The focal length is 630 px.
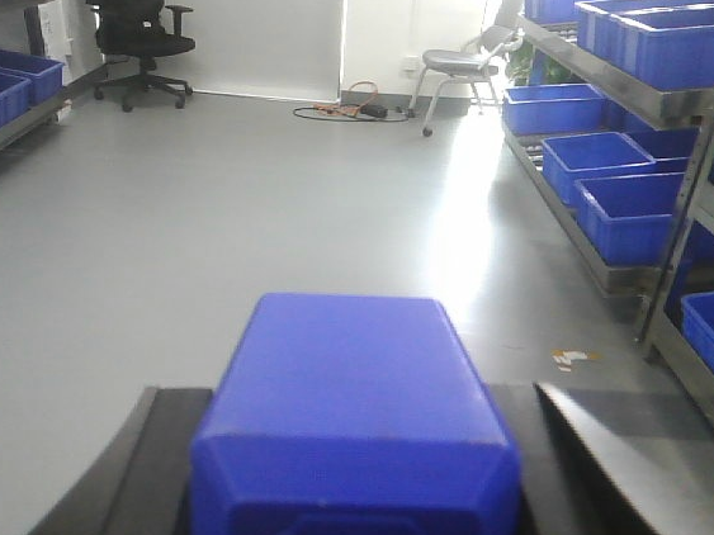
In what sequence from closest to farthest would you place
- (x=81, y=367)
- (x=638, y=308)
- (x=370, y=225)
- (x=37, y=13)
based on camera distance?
1. (x=81, y=367)
2. (x=638, y=308)
3. (x=370, y=225)
4. (x=37, y=13)

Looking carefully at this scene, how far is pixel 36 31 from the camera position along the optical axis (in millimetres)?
3212

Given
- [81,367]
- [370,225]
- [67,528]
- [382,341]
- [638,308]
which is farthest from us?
[370,225]

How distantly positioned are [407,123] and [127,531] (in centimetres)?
384.9

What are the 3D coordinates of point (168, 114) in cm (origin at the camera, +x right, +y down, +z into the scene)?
(-112.6, -91.3, 372.3)

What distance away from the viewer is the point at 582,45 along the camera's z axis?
2.263 m

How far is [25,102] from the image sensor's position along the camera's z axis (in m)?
2.852

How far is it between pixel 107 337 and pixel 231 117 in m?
2.229

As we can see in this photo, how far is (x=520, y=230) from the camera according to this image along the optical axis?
258.0 centimetres

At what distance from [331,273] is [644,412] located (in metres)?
1.052

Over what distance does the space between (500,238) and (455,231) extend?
17.6 centimetres

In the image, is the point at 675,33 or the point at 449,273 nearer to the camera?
the point at 675,33

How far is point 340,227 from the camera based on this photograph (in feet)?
8.246

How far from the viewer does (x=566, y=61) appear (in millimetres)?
2415

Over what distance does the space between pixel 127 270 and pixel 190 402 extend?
2.166m

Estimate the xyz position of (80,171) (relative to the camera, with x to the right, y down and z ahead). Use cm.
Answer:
(-126.8, -44.1, 286.9)

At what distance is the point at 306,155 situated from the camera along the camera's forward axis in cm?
322.6

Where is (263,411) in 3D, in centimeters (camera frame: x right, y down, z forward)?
(-1.2, 1.8, 8.0)

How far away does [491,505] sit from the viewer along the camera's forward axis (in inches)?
2.79

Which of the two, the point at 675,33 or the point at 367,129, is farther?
the point at 367,129

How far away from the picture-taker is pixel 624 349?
6.205 ft

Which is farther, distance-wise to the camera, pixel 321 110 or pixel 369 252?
pixel 321 110

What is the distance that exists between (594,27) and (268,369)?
7.754 ft
